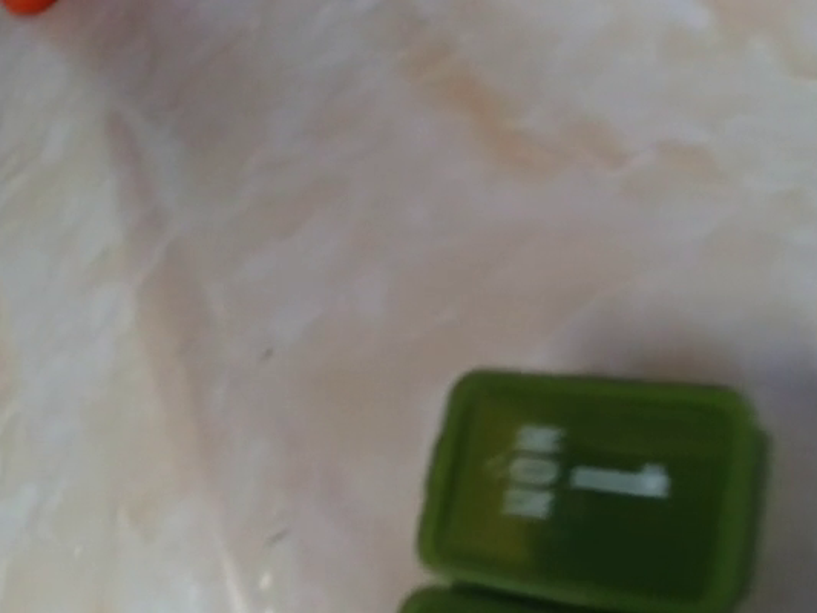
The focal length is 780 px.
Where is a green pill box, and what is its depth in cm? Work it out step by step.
Position in the image: (603, 494)
Opposite edges: (431, 469), (758, 513)
Size in the image = sqrt((758 - 431)^2 + (513 - 469)^2) = 330 px
Physical size ≈ 4.2 cm
Distance from the camera = focal length * physical size / size in the image = 780 * 4.2 / 330 = 9.9 cm
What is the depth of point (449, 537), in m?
0.099
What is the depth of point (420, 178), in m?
0.152
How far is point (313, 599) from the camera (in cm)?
13.0
